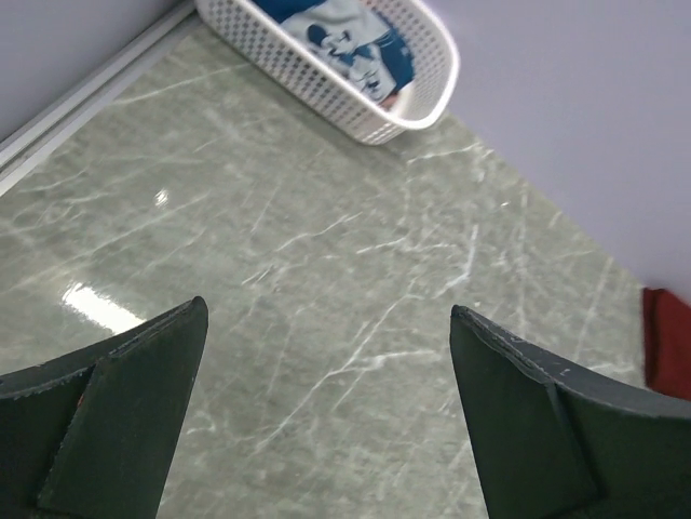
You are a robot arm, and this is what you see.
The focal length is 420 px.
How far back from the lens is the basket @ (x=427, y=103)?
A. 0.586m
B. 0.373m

A.

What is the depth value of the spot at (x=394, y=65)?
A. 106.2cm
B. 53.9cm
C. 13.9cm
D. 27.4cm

B.

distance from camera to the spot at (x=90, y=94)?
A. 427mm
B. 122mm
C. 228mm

A.

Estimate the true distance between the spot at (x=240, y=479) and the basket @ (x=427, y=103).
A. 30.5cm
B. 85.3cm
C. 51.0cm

C.

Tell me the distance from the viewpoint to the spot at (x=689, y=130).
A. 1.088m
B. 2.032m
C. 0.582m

C.

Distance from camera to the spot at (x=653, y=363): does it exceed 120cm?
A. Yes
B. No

B.

